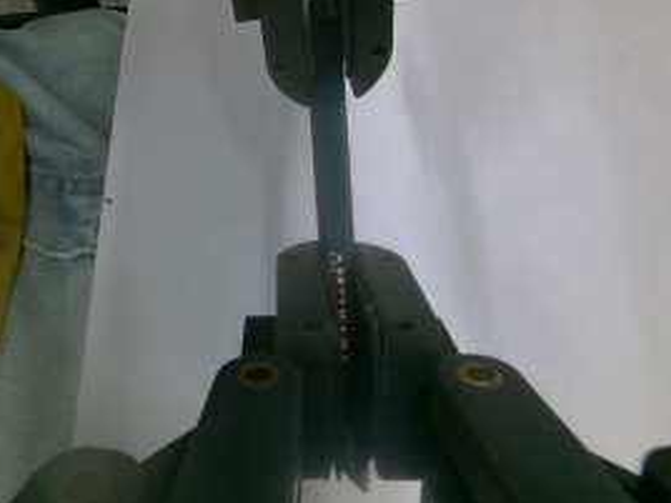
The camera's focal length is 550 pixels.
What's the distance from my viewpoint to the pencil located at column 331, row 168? Roughly 11 centimeters from the viewpoint.
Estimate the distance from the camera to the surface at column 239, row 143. The surface at column 239, row 143 sits about 18 centimeters away.
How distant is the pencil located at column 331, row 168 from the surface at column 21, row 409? I'd say 17 centimeters.
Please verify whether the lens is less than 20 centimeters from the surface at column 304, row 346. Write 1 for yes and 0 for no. 1
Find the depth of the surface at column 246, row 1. Looks like 11 centimeters.
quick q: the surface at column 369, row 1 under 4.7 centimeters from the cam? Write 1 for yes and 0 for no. 0
